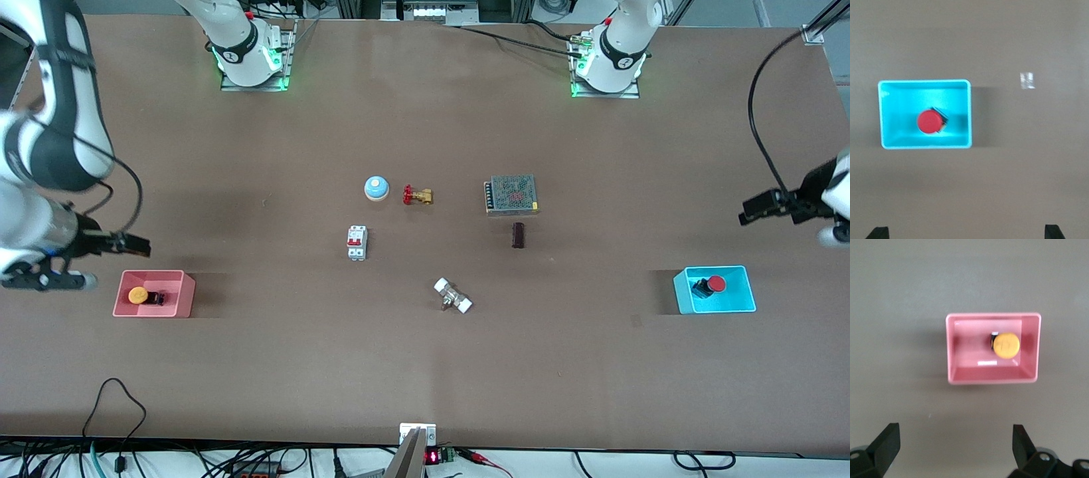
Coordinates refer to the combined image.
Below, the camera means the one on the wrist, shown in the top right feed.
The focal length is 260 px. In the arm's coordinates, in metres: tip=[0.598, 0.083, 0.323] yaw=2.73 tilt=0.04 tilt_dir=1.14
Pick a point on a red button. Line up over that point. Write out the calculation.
Red button: pixel (928, 120)
Spot straight below the gripper: (980, 143)
Offset right in the picture ≈ -0.078 m
Offset up in the picture ≈ 0.050 m
Picture right, in the arm's axes = (cos(yaw), sin(yaw)) = (cos(2.73), sin(2.73)) = (-0.916, 0.400)
Picture up, in the arm's axes = (-sin(yaw), cos(yaw)) = (-0.400, -0.916)
Move = offset right · picture right + offset up · picture up = -0.078 · (-0.916, 0.400) + 0.050 · (-0.400, -0.916) = (0.051, -0.077) m
Target = tip + move = (0.598, 0.083) + (0.051, -0.077) = (0.649, 0.006) m
Length of the move = √(0.051² + (-0.077)²) = 0.092 m
Already lined up (within 0.02 m)? 0.092 ≥ 0.02, so no
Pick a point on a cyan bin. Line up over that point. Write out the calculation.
Cyan bin: pixel (925, 84)
Spot straight below the gripper: (980, 143)
Offset right in the picture ≈ -0.088 m
Offset up in the picture ≈ 0.108 m
Picture right, in the arm's axes = (cos(yaw), sin(yaw)) = (cos(2.73), sin(2.73)) = (-0.916, 0.400)
Picture up, in the arm's axes = (-sin(yaw), cos(yaw)) = (-0.400, -0.916)
Move = offset right · picture right + offset up · picture up = -0.088 · (-0.916, 0.400) + 0.108 · (-0.400, -0.916) = (0.037, -0.134) m
Target = tip + move = (0.598, 0.083) + (0.037, -0.134) = (0.635, -0.051) m
Length of the move = √(0.037² + (-0.134)²) = 0.139 m
Already lined up (within 0.02 m)? 0.139 ≥ 0.02, so no
